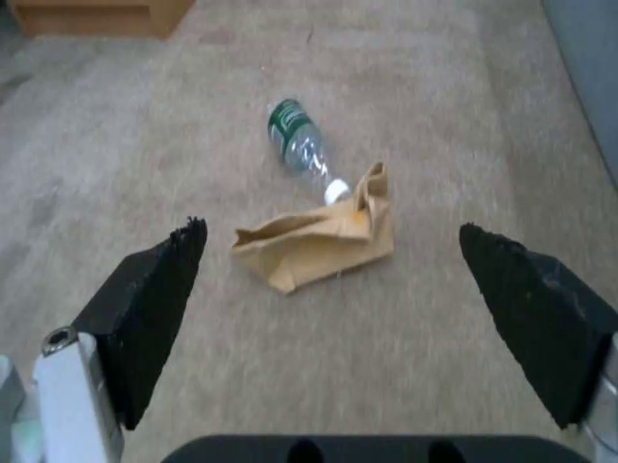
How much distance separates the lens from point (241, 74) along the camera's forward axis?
61.0cm

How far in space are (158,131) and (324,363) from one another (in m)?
0.43

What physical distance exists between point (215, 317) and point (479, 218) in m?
0.33

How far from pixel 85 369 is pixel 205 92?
0.59 metres

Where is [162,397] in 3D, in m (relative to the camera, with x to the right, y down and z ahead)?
(-0.147, 0.126, 0.315)

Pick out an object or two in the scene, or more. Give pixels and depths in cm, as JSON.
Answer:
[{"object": "paper", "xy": [318, 238], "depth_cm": 33.3}]

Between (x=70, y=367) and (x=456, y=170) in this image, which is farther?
(x=456, y=170)

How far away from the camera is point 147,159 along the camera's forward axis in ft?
1.67

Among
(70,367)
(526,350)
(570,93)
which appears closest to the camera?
(70,367)

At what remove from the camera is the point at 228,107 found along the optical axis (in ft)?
1.84

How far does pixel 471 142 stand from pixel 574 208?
138 millimetres

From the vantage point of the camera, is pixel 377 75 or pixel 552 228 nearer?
pixel 552 228

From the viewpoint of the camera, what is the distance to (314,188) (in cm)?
43.9

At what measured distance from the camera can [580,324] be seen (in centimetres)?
7.2

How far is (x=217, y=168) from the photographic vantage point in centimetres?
48.0

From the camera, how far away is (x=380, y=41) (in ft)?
2.03

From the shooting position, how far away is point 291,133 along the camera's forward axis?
1.360 feet

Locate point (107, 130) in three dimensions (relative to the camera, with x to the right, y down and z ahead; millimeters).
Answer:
(-363, -139, 562)
